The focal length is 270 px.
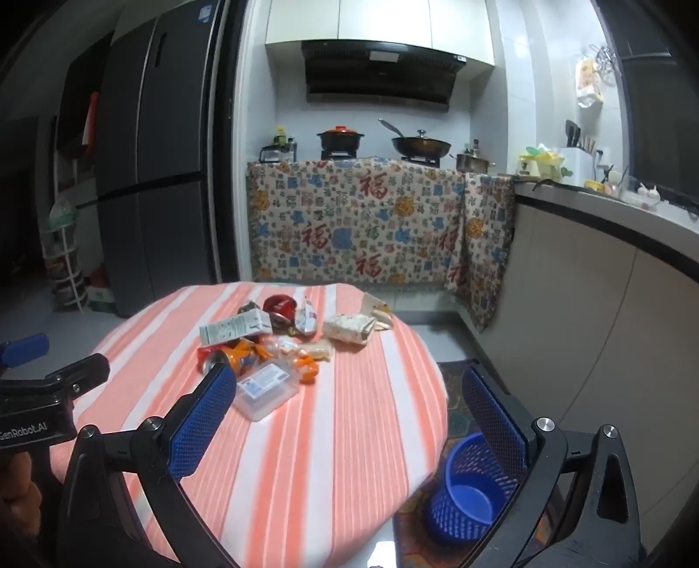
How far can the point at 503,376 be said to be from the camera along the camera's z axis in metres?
0.843

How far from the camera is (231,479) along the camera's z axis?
221mm

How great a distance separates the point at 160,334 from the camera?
448 mm

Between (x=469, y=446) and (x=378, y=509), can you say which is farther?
(x=469, y=446)

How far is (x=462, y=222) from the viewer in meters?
1.076

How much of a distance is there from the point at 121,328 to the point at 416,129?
1.747 metres

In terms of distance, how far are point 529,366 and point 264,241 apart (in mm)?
1156

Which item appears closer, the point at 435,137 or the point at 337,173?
the point at 337,173

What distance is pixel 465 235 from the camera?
1.077 metres

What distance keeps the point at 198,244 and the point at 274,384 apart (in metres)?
1.024

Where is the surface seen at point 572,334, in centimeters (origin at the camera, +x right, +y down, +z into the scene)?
(58.3, 11.9, 51.1)

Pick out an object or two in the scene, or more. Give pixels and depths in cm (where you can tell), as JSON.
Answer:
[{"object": "plastic box", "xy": [267, 389], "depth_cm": 32.7}, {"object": "long counter", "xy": [612, 244]}, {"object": "blue mesh bin", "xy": [468, 494]}]

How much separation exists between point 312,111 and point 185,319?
1464mm

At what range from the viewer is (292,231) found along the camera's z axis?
1.141m

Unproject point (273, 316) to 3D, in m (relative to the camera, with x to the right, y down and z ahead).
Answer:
(-0.136, 0.052, 0.482)

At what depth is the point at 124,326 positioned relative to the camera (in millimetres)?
451

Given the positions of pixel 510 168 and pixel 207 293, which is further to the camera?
pixel 510 168

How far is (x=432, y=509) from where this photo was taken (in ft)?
1.474
